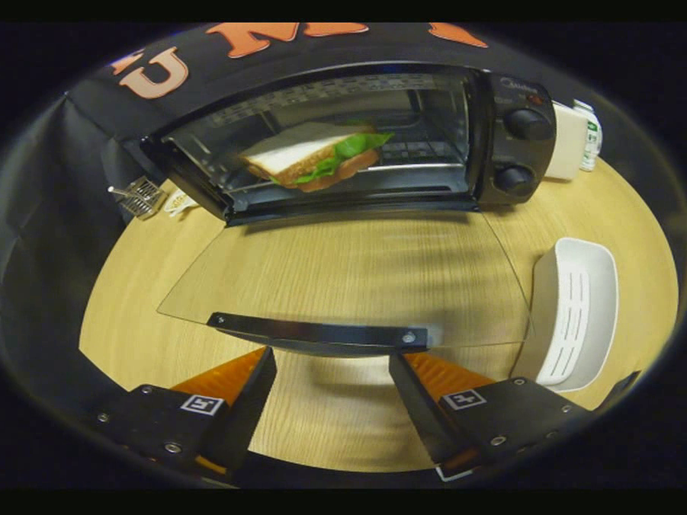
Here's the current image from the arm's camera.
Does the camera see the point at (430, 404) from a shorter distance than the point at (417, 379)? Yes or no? yes
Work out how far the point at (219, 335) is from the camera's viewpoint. About 18.9 centimetres.
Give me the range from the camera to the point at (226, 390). About 7.0 centimetres.
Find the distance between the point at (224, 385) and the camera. It's about 7.4 centimetres away.
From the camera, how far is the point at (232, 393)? Roughly 6.9 centimetres from the viewpoint.
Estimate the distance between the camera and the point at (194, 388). It's about 6.2 centimetres away.
